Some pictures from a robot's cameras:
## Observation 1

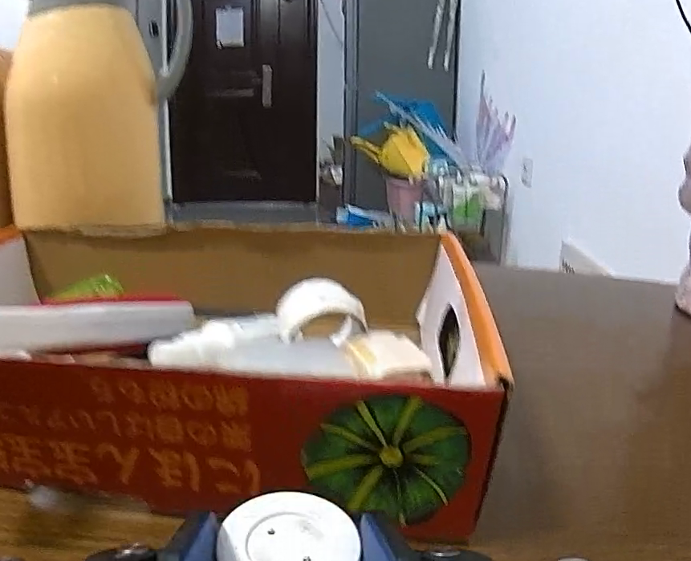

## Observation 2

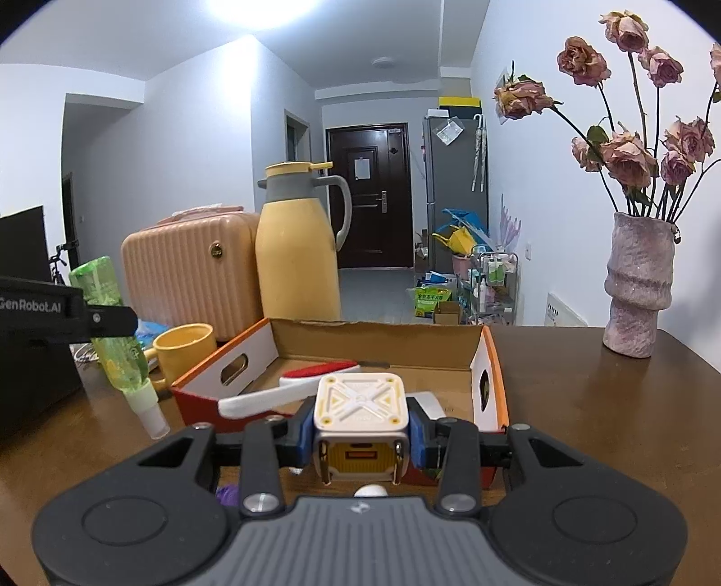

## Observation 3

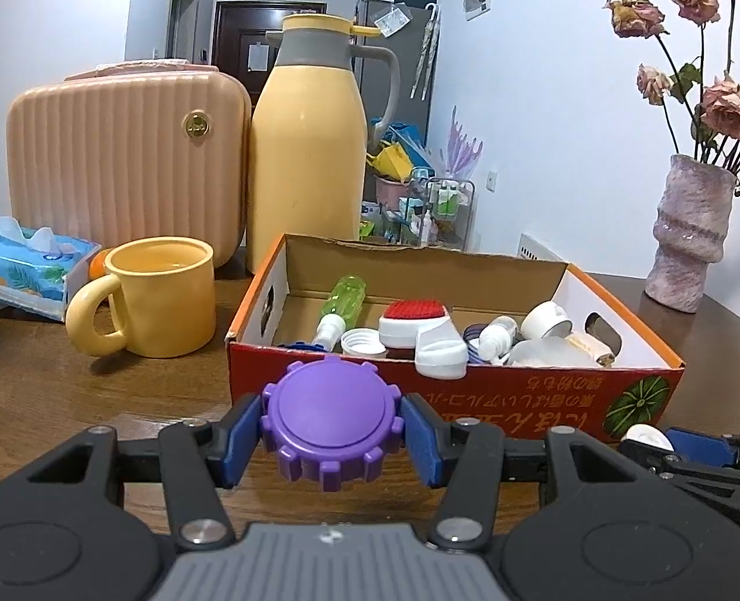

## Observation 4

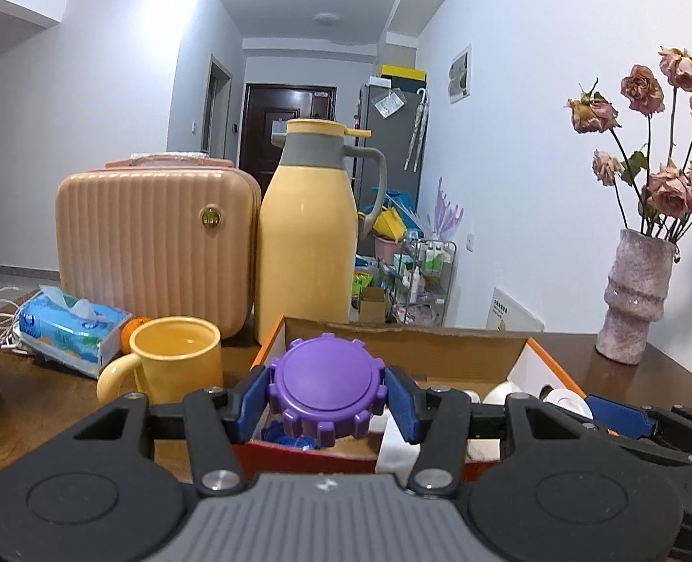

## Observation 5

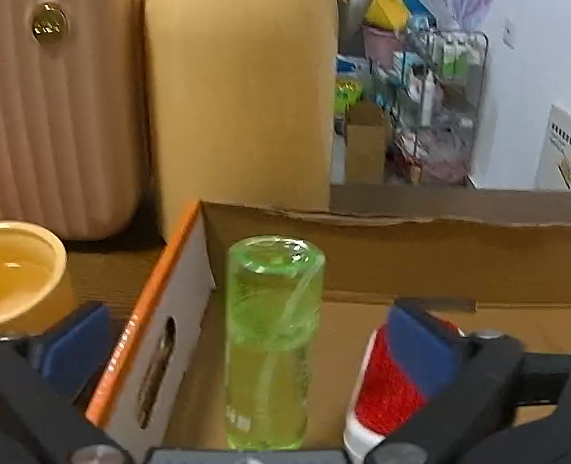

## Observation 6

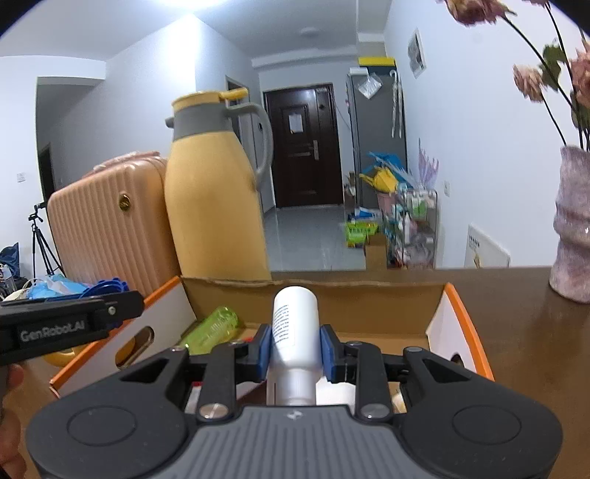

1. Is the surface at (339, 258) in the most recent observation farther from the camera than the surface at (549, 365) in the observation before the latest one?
Yes.
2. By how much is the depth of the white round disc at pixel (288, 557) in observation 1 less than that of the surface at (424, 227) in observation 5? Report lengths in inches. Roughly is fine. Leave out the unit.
7
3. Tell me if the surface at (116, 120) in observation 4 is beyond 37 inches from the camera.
Yes.
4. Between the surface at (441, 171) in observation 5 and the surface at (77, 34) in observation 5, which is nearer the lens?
surface at (77, 34) in observation 5
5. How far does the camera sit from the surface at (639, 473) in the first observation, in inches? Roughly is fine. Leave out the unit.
10
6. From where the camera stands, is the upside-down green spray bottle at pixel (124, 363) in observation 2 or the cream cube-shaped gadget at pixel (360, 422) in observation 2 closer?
cream cube-shaped gadget
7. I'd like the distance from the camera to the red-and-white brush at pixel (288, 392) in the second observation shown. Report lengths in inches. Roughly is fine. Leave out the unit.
12
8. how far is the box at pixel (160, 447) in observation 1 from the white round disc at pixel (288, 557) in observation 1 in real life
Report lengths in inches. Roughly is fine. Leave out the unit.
4
